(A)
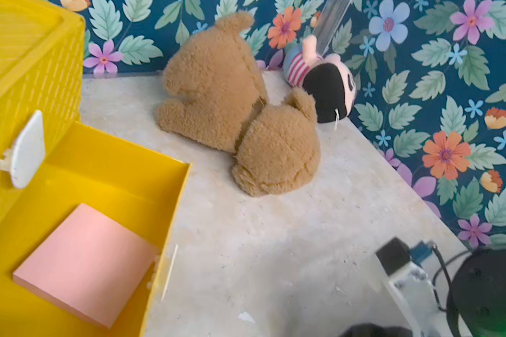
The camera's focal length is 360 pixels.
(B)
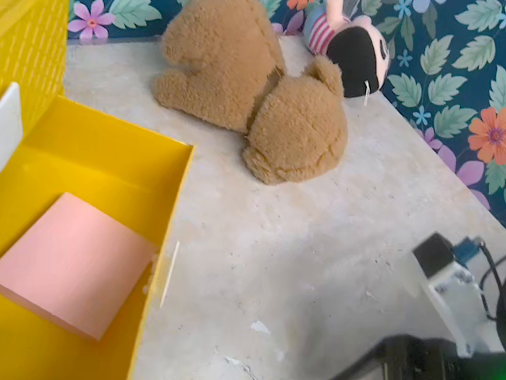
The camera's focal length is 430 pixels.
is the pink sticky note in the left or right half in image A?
Left
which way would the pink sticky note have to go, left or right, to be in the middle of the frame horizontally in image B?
Right
